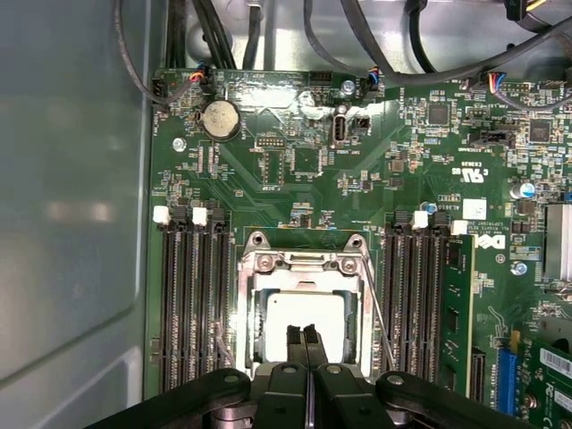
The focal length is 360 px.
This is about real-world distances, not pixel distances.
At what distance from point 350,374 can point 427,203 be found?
4.85 inches

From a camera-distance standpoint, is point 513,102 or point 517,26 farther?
point 517,26

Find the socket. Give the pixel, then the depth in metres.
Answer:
[304, 261], 0.196 metres

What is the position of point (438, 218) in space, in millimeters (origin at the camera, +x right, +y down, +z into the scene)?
(80, -1, 184)

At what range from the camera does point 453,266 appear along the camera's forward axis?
7.33 inches

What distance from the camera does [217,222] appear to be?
0.614 ft

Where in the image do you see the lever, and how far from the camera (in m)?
[376, 307], 0.200 m

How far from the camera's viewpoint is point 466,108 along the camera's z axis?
7.95 inches

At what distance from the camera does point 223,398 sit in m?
0.101

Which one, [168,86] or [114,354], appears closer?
[114,354]

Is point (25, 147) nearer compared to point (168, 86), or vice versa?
point (25, 147)

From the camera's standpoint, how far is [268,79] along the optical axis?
7.98 inches

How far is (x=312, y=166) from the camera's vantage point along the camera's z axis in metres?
0.203

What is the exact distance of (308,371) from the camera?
0.119 m

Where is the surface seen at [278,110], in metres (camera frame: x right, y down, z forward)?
(-0.003, -0.063, 0.203)

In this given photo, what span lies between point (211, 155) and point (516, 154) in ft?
0.575

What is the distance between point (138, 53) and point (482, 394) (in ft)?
0.864

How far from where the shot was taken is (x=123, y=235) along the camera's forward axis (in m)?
0.179

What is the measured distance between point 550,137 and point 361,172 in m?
0.112
